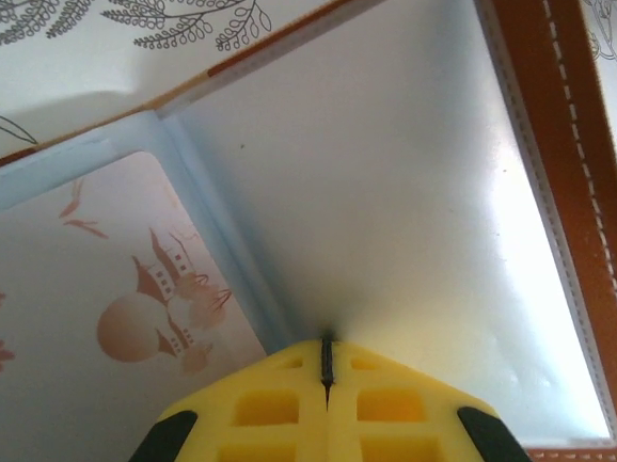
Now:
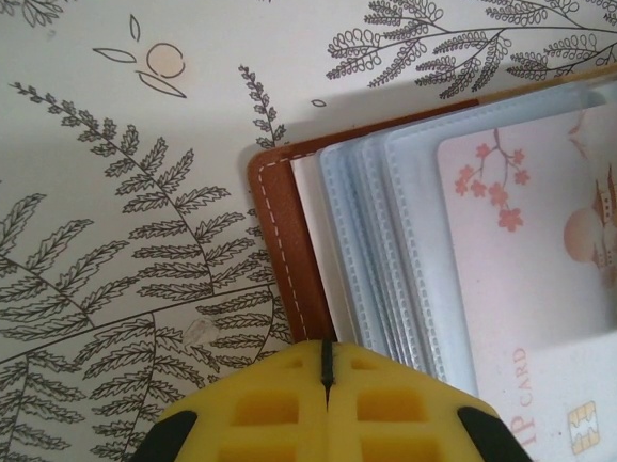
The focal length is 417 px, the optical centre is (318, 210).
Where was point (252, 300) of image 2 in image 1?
out of view
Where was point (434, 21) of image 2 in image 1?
out of view
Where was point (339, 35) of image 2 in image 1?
out of view
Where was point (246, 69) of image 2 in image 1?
out of view
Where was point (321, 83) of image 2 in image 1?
out of view
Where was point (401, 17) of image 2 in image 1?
out of view
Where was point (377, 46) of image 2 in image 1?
out of view
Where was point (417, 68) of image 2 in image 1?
out of view
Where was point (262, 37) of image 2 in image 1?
out of view
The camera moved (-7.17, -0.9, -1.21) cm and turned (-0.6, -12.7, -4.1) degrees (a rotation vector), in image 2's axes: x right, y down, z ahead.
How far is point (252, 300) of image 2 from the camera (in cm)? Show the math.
Same point in image 1: out of view, so can't triangulate
Depth by eye ≈ 9.3 cm
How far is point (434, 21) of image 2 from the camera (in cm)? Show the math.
Same point in image 1: out of view, so can't triangulate
Depth by eye ≈ 10.2 cm
